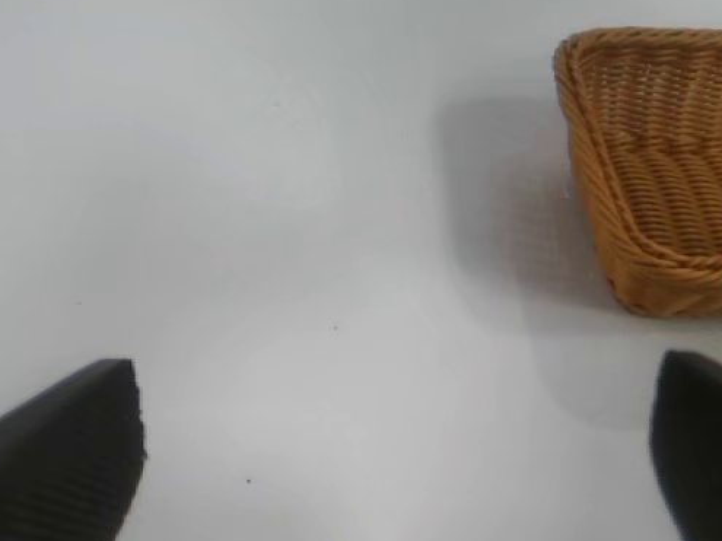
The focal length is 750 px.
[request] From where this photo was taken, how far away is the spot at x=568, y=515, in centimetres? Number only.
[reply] 36.5
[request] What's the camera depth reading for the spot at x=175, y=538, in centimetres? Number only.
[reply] 35.8
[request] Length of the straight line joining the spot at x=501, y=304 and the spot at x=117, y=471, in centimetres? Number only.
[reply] 34.5
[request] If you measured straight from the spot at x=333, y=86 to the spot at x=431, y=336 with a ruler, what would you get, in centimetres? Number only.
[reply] 22.5
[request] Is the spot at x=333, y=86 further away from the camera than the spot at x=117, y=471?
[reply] yes
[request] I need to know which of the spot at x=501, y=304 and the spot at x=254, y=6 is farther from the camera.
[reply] spot at x=254, y=6
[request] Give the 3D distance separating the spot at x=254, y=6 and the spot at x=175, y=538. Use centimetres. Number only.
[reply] 42.3
